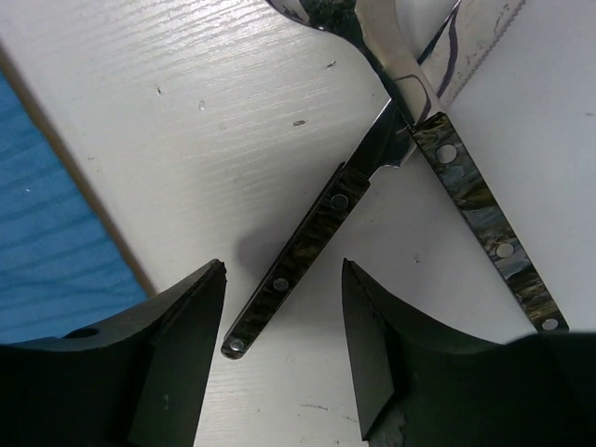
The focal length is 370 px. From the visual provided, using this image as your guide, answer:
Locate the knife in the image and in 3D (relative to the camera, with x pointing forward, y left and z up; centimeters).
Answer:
(298, 251), at (14.7, 0.0, -0.9)

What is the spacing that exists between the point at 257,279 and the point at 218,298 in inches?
1.12

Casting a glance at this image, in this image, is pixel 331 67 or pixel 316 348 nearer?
pixel 331 67

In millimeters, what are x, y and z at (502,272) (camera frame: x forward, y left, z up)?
(140, -79, -17)

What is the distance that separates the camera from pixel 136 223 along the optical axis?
0.157 metres

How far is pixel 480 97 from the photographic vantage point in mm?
117

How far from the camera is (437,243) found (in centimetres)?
14.5

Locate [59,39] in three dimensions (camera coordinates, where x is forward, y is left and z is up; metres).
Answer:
(0.122, 0.081, 0.064)

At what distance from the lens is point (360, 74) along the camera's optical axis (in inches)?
4.62

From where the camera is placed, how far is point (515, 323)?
16.1cm

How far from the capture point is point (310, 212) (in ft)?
0.458

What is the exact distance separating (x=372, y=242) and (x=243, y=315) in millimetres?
69

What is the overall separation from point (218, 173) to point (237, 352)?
92 mm

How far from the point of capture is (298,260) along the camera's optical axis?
149mm

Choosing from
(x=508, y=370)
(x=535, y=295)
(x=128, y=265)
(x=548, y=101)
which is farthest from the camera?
(x=128, y=265)

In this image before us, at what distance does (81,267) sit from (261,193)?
9.3cm

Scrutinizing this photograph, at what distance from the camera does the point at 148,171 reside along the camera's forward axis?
14.4 cm

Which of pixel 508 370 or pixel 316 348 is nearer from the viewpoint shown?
pixel 508 370

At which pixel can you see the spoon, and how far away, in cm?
(484,215), 12.9 cm
